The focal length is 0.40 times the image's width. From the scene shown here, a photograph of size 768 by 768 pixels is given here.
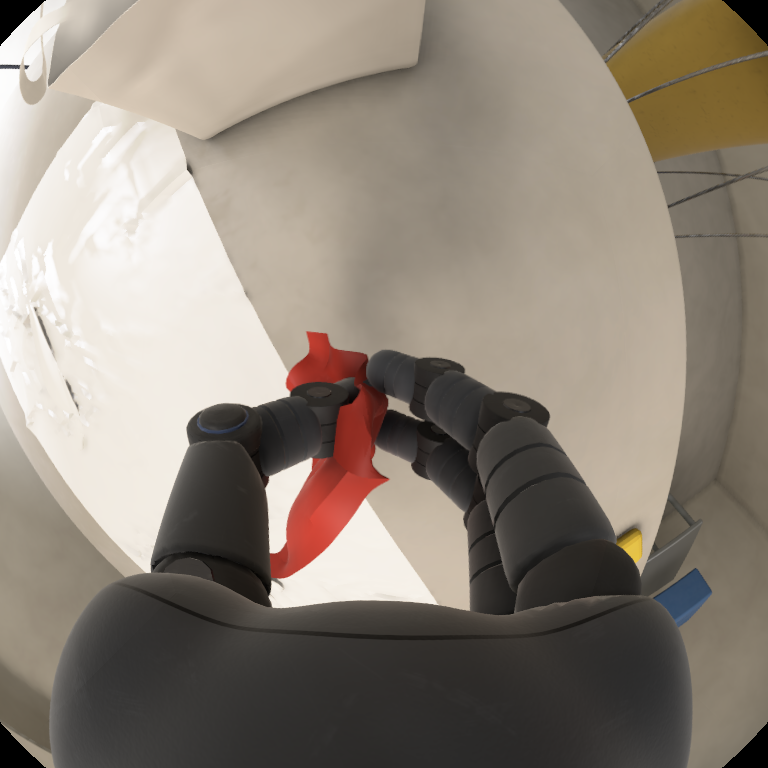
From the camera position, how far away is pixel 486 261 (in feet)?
0.850

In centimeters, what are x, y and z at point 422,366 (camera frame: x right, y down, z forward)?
(1.5, -0.7, 12.2)

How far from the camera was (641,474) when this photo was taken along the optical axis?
1.184 feet

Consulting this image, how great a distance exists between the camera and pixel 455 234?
251 millimetres

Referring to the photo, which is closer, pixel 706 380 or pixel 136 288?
pixel 136 288

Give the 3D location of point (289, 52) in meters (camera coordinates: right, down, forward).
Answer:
(-0.069, -0.241, 0.122)

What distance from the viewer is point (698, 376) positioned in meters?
1.113

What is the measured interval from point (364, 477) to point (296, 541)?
9.1 cm

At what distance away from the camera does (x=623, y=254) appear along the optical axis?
24.4 cm

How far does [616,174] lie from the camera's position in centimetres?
21.0

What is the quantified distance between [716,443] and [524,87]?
2.707 meters

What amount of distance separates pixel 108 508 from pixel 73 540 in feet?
4.837

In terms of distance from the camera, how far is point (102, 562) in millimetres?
1075

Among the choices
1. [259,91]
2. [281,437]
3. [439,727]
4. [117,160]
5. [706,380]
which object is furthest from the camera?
[706,380]

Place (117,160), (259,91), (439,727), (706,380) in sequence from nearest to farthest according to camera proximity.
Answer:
(439,727), (259,91), (117,160), (706,380)

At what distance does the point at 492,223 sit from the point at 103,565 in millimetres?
2335

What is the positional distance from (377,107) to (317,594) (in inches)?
27.81

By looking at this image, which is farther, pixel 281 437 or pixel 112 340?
pixel 112 340

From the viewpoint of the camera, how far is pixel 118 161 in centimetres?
20.1

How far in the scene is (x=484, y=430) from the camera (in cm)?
9.1

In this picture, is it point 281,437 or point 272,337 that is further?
point 272,337

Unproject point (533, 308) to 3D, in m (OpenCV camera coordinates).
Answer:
(0.148, -0.075, 0.274)

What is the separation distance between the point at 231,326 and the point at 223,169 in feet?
0.540
